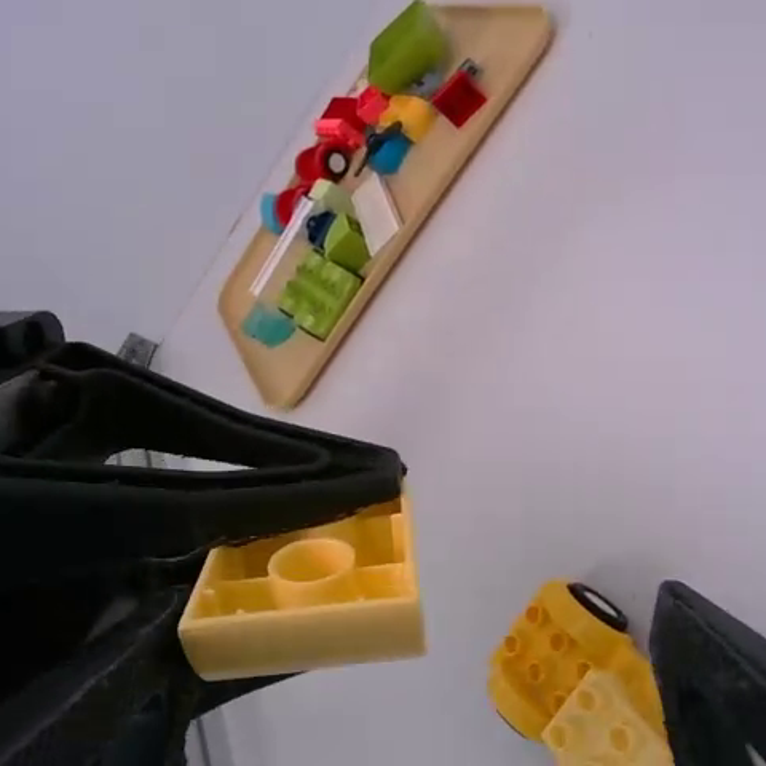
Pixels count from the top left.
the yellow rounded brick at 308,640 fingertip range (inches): 0.8
